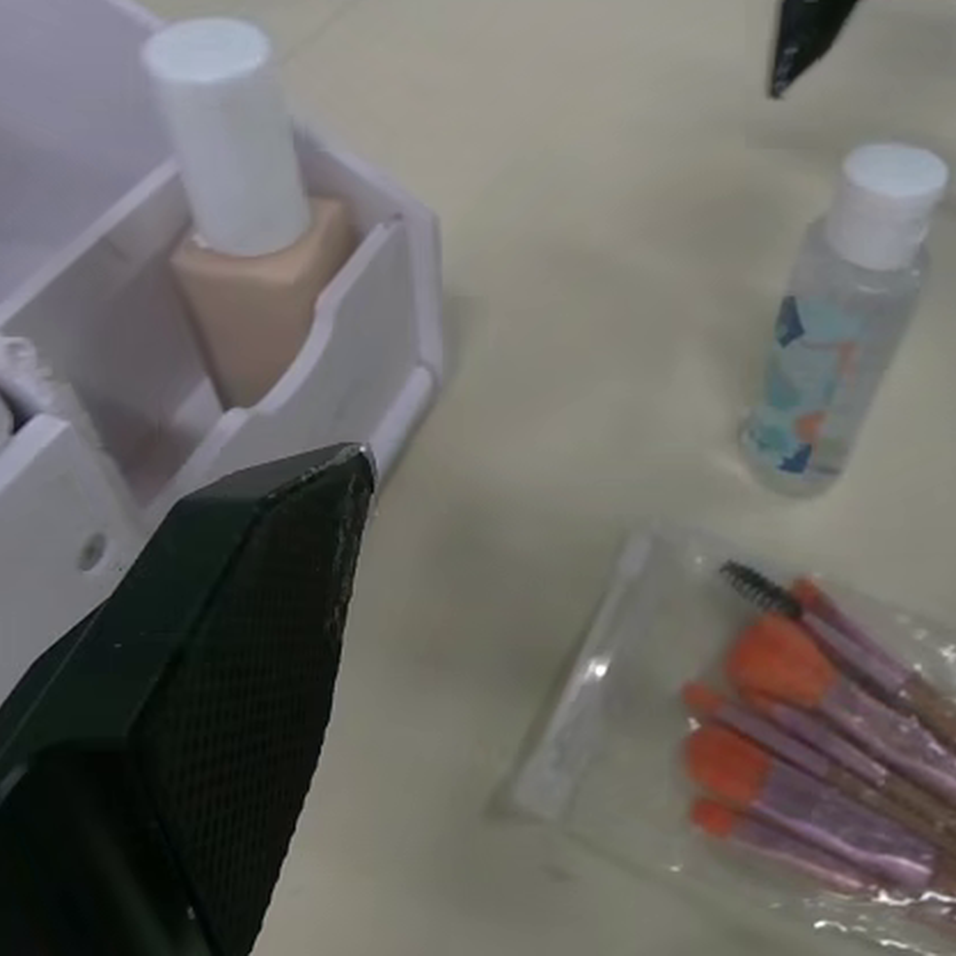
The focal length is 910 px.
**Question:** Teleop here, how wide is the white cap at <890, 186> so I can set the jaws, in millimetres? A rough figure will do.
**Answer:** 23 millimeters

